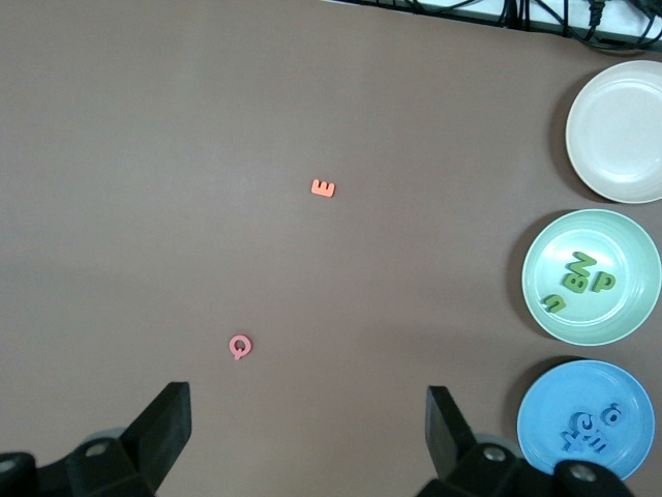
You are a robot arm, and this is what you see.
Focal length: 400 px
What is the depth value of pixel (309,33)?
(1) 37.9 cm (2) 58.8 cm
2
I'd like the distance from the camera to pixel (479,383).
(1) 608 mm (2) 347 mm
1
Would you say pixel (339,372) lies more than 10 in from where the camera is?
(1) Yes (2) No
1
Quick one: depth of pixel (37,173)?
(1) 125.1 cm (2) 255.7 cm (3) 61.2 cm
3
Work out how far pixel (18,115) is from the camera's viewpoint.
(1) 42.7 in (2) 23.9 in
2
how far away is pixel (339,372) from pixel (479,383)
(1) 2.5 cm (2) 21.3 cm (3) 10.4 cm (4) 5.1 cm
2
